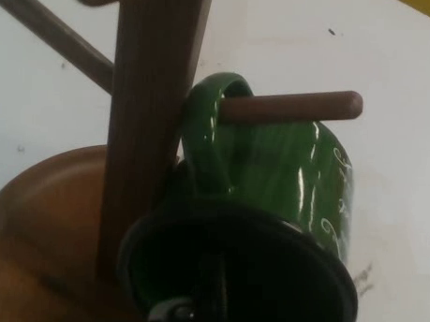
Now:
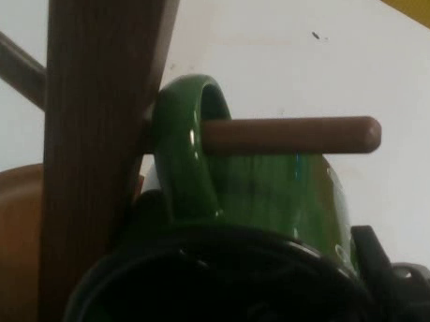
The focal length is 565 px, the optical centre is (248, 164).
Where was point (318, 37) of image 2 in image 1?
[333, 34]
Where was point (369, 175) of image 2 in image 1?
[380, 157]
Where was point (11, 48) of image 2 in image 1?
[85, 46]
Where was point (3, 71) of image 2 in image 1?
[78, 64]
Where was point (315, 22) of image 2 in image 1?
[332, 20]
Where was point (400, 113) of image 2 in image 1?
[410, 102]
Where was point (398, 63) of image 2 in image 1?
[409, 56]
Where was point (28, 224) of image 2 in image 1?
[85, 195]
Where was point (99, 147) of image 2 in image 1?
[150, 120]
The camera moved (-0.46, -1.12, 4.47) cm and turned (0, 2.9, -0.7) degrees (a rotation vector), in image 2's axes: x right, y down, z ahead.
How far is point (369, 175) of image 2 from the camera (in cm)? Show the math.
In image 1: (380, 157)
Lens distortion: small
Without the rotation = (380, 157) rotated by (0, -2.9, 0.7) degrees = (350, 158)
Shift in x = 350 - 369 = -19 px
Pixels from centre = 350 - 248 = 102 px
Depth = (focal length * move right - pixels from centre * move ahead) / shift = (565 * (-0.46) - 102 * 4.47) / (-19) = (-259.9 - 455.94) / (-19) = -715.84 / (-19) = 37.7 cm
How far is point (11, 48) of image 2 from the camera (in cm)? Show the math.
In image 1: (85, 46)
Lens distortion: small
Without the rotation = (85, 46) rotated by (0, -2.9, 0.7) degrees = (55, 42)
Shift in x = 55 - 11 = 44 px
Pixels from centre = 55 - 248 = -193 px
Depth = (focal length * move right - pixels from centre * move ahead) / shift = (565 * (-0.46) - (-193) * 4.47) / 44 = (-259.9 - (-862.71)) / 44 = 602.81 / 44 = 13.7 cm
